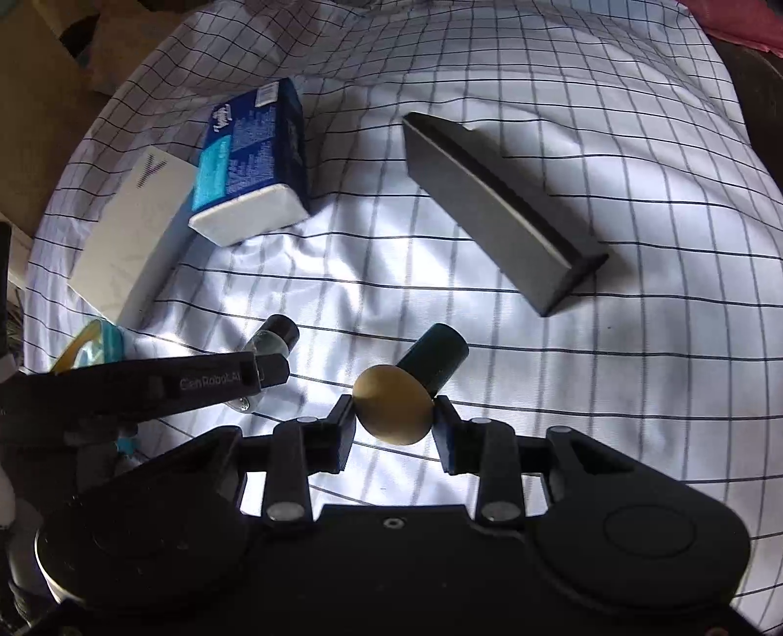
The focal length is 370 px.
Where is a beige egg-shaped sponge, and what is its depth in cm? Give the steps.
Position in the image: (392, 405)
Opposite edges: (370, 432), (414, 378)
Size in pixels = √((414 − 370)² + (432 − 378)²) = 70 px
Actual size ≈ 2.5 cm
Depth = focal length × actual size / size in pixels = 370 × 2.5 / 70 = 13.2 cm
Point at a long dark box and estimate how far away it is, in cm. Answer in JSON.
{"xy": [544, 248], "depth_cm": 18.4}
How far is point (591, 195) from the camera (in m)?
0.238
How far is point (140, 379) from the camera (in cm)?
8.9
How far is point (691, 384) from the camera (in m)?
0.172
